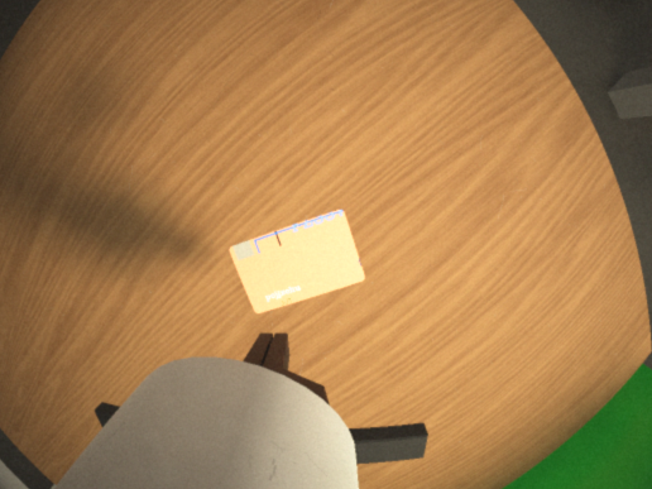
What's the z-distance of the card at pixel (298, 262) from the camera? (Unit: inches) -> 8.6 inches or so.
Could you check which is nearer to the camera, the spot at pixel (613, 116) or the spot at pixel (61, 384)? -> The spot at pixel (61, 384) is the nearer one.
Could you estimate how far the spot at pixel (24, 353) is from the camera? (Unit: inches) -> The spot at pixel (24, 353) sits about 9.5 inches away.
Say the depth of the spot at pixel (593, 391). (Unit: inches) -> Close to 10.1 inches.
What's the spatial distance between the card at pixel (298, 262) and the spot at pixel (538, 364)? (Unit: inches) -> 10.1 inches or so.
